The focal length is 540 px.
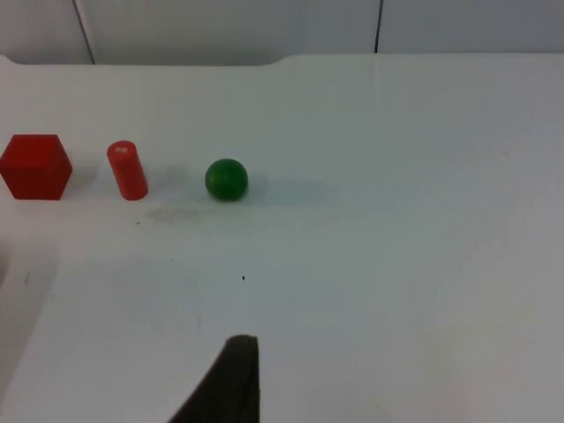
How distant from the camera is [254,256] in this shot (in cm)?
52.1

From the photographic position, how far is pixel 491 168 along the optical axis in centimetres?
59.4

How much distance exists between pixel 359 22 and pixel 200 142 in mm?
277

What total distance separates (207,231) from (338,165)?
0.555ft

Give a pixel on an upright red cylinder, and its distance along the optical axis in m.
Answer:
[129,170], 0.541 m

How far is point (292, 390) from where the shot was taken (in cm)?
43.2

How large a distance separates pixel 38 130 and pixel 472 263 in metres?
0.518

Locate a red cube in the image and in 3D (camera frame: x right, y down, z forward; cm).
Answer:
(34, 166), at (-24.5, -6.0, 54.0)

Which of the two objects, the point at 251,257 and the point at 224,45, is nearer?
the point at 251,257

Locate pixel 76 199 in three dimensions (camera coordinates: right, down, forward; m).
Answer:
(-0.219, -0.029, 0.577)

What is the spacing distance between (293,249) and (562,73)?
0.462m

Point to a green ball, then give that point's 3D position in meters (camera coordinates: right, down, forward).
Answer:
(226, 179), at (-0.056, -0.048, 0.545)

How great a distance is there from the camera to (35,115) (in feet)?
2.211

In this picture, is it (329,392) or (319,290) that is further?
(319,290)

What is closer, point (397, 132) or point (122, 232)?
point (122, 232)

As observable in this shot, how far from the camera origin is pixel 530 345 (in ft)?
1.486

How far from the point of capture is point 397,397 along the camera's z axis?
0.427 m

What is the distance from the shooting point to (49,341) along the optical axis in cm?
46.7

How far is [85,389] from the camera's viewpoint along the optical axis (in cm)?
43.8

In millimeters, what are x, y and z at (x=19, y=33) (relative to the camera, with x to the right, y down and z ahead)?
(-360, -267, 746)
